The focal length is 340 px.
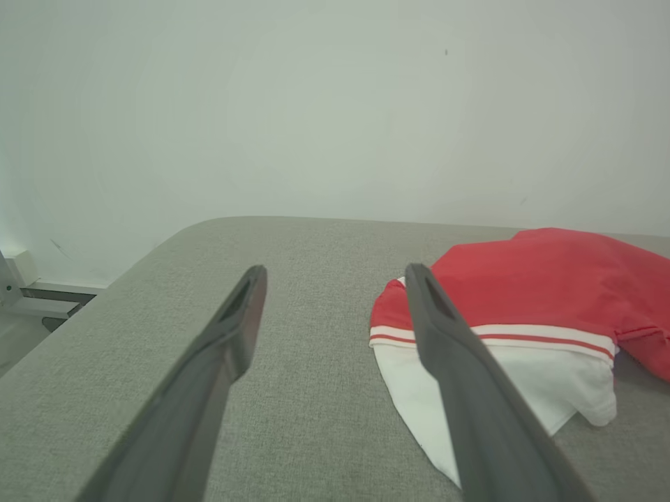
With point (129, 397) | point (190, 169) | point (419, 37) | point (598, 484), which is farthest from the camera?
point (190, 169)

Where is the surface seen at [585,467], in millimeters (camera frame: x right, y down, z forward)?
(151, 131, 194)

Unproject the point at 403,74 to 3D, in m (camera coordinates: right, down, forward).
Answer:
(0.116, -0.300, 0.586)

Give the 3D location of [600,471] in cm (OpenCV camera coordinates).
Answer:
(16.0, 13.3, 19.2)

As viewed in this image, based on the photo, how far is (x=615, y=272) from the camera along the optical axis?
0.259m

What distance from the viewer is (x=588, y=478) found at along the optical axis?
0.189 meters

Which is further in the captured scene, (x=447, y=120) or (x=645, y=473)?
(x=447, y=120)

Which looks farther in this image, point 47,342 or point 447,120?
point 447,120

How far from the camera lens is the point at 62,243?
0.817 metres

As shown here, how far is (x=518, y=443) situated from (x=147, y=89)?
2.553 ft

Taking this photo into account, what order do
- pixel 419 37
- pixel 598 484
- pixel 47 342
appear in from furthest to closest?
pixel 419 37 > pixel 47 342 > pixel 598 484

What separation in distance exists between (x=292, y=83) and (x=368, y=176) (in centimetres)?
21.4

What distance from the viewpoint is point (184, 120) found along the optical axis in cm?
65.6

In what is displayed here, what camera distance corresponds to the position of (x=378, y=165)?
654 mm

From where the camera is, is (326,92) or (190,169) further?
(190,169)

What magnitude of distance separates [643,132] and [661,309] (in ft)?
1.627

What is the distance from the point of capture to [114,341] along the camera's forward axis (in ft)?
0.959

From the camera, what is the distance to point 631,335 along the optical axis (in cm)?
21.7

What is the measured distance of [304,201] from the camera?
2.294ft

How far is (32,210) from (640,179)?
4.260 feet

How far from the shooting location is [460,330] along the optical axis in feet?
0.265

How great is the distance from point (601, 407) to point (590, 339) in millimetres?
43

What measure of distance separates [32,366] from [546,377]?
40.3 centimetres
